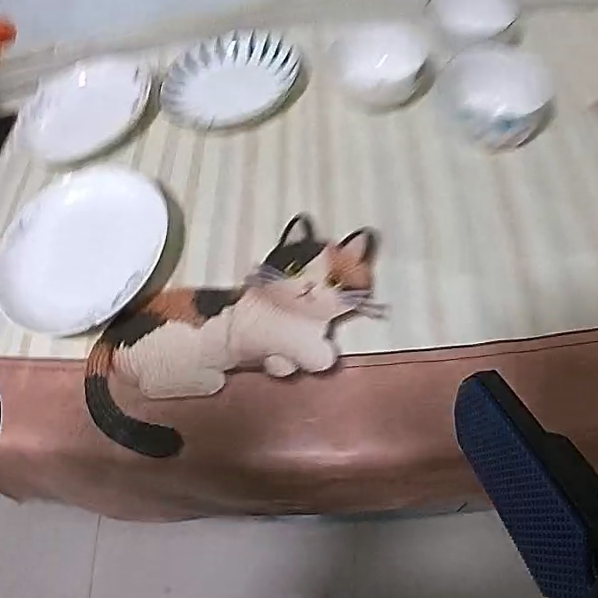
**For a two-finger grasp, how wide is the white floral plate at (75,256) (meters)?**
0.220 meters

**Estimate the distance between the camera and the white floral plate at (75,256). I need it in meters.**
0.604 meters

